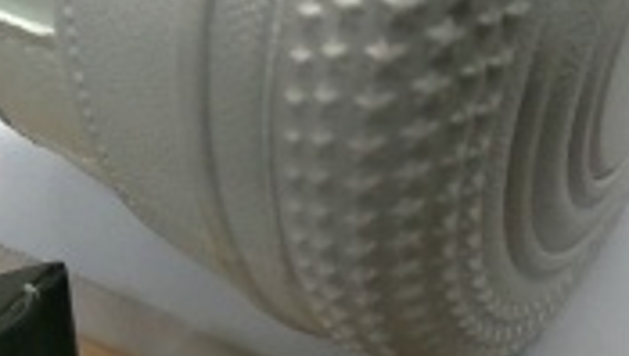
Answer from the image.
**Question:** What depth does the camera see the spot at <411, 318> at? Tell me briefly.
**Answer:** About 67 millimeters from the camera.

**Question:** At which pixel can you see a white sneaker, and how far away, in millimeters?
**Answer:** <343, 44>, 51 millimeters

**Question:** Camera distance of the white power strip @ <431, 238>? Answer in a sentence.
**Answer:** No white power strip in view, so I can't say.

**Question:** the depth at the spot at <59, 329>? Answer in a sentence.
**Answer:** The depth is 84 millimeters.

